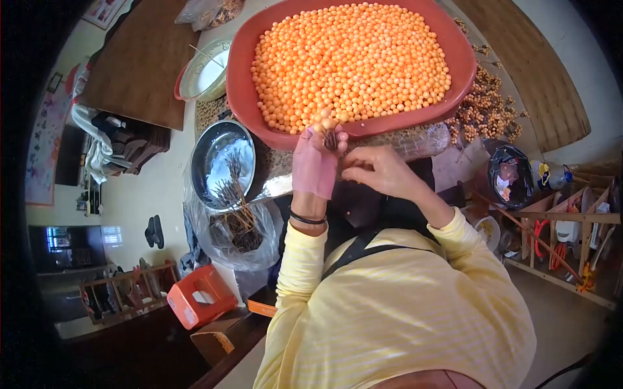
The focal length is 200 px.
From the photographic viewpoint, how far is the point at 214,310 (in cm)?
83.4

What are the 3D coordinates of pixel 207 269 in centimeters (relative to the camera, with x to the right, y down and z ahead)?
(-71.4, 43.5, 93.6)

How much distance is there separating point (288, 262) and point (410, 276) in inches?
7.76

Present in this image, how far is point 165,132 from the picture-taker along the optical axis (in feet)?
3.33

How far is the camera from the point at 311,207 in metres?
0.30

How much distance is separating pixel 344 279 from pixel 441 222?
0.19m

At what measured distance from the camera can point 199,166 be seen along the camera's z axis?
1.380ft

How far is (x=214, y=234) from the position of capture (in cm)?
76.7

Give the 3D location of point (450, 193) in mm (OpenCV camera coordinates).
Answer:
(542, -9, 789)

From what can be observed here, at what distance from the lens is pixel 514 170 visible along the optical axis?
0.53 metres

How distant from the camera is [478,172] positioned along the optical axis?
28.42 inches

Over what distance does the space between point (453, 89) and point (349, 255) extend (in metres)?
0.40

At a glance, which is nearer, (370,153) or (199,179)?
(370,153)

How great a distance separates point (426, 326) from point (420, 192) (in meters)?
0.20

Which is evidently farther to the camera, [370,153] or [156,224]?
[156,224]

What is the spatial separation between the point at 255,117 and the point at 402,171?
0.941 ft

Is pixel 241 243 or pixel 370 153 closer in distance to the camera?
pixel 370 153

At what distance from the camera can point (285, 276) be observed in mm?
320

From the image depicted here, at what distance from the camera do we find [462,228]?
0.29m

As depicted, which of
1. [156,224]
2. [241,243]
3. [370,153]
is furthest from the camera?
[156,224]

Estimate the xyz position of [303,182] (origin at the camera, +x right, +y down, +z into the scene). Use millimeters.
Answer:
(-39, -18, 282)

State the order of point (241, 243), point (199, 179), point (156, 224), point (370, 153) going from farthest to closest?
point (156, 224), point (241, 243), point (199, 179), point (370, 153)

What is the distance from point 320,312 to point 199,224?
2.641 feet
